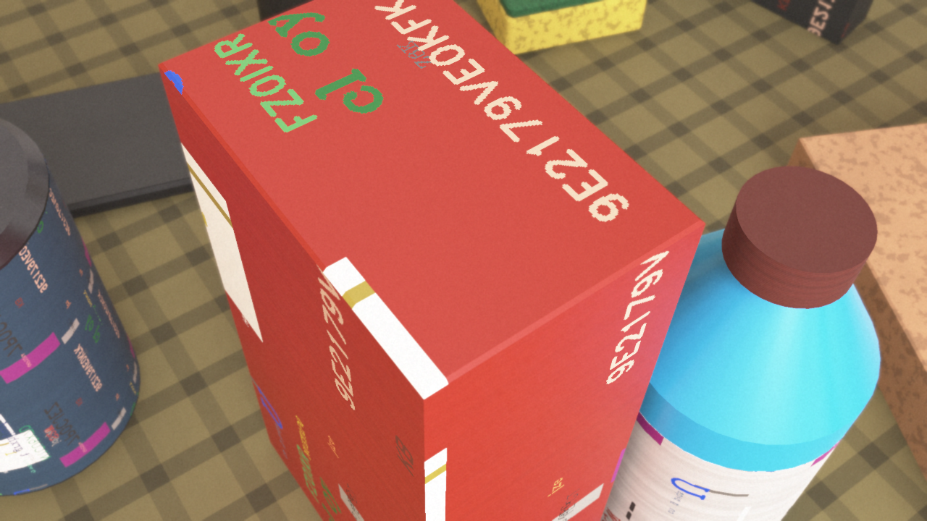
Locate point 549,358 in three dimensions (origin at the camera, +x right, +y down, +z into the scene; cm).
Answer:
(1.5, 1.7, 17.0)

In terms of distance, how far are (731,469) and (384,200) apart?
0.118 m

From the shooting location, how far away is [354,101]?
18.8cm

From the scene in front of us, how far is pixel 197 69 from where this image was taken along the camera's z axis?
0.193 meters

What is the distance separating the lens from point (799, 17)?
1.539 feet

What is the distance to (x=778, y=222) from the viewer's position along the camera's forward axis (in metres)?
0.204

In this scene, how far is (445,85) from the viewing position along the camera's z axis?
192 mm

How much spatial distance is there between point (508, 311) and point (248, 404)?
20.2cm

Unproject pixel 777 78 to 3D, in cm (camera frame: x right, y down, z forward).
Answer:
(14.8, -8.6, 45.0)

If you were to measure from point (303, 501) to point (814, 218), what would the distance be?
0.192 metres

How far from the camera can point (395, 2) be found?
20.7cm

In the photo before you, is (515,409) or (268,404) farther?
(268,404)

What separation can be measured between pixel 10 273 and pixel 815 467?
8.33 inches

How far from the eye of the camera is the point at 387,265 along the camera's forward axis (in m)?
0.164

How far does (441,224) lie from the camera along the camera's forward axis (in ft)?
0.556

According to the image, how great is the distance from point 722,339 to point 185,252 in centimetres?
23.5

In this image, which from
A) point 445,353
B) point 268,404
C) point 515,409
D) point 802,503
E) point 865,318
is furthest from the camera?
point 802,503

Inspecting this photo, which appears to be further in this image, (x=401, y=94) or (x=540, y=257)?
(x=401, y=94)

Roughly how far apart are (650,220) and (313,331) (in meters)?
0.070

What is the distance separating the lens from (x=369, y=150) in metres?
0.180

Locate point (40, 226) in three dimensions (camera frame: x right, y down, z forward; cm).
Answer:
(-11.2, -0.9, 25.1)

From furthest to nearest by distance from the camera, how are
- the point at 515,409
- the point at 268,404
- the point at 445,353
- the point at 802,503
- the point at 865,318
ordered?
the point at 802,503, the point at 268,404, the point at 865,318, the point at 515,409, the point at 445,353

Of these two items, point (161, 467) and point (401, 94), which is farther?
point (161, 467)
